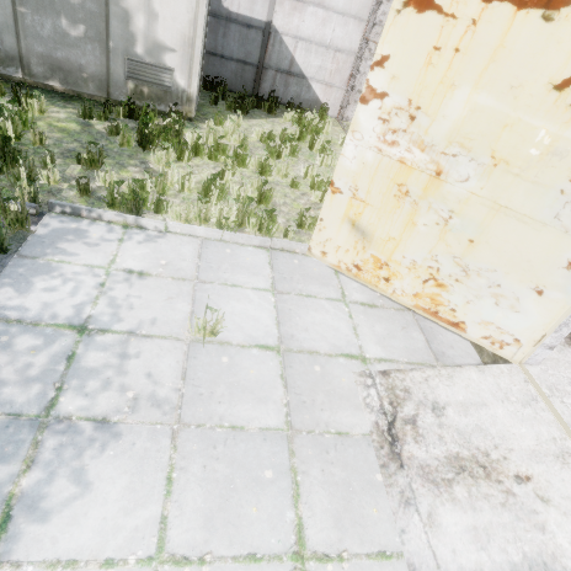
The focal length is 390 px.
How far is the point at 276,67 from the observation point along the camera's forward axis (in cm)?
1221

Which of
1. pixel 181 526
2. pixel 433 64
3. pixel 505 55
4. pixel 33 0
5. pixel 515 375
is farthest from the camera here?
pixel 33 0

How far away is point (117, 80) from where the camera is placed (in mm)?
8710

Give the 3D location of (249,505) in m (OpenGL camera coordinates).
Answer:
(-0.28, -1.67, -2.97)

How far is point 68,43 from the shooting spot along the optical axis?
8209mm

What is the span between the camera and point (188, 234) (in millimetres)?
5608

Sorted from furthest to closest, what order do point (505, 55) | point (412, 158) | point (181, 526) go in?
point (412, 158) > point (505, 55) > point (181, 526)

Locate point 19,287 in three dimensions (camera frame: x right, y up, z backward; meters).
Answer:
(-2.76, -0.02, -4.08)

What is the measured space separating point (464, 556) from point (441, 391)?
1550 mm

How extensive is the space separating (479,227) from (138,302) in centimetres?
371

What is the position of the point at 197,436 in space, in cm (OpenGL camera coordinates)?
(-74, -127, -330)

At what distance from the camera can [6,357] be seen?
11.2 feet

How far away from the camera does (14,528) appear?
250cm

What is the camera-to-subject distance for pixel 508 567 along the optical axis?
2.94m

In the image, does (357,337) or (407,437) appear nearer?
(407,437)

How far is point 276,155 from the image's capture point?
8.80m

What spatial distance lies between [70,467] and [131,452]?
0.41 m

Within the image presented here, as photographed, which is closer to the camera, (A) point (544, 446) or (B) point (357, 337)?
(A) point (544, 446)

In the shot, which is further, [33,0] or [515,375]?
[33,0]

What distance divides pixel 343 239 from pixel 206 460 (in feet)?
9.64

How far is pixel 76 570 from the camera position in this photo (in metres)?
2.42

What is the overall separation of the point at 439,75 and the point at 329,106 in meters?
10.2

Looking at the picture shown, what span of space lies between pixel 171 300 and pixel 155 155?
3584 millimetres
